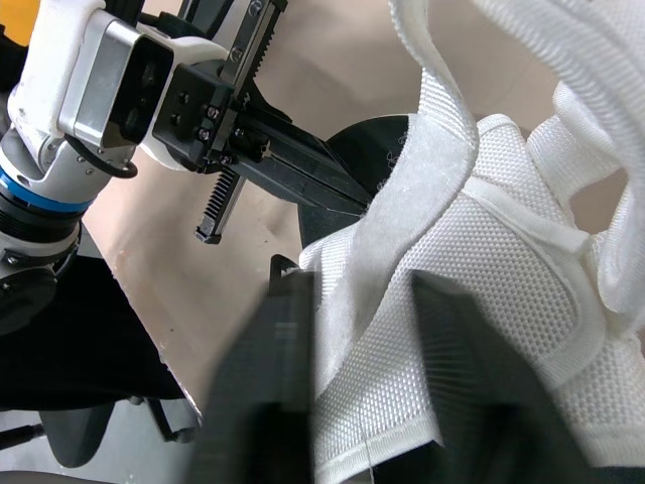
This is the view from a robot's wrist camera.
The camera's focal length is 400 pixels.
Query: please estimate depth for the spot at (57, 91)
In m, please. Number only.
Result: 0.130
Query: please estimate depth for the loose strap at (433, 112)
In m, please. Number only.
Result: 0.088
Query: please estimate depth for the spot at (326, 76)
In m, please. Number only.
Result: 0.263
Query: please estimate depth for the spot at (448, 358)
In m, please. Number only.
Result: 0.073
Query: please estimate depth for the spot at (353, 45)
In m, please. Number only.
Result: 0.254
